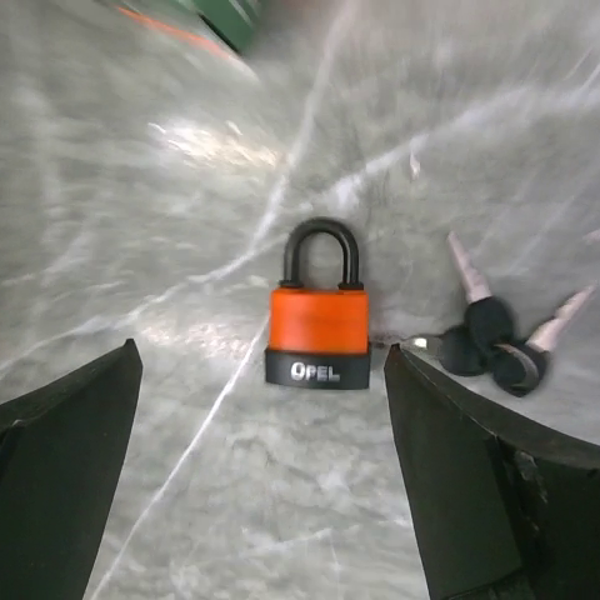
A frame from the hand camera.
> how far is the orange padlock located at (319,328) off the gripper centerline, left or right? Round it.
right by 2 cm
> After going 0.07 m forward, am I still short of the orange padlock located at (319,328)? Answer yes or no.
no
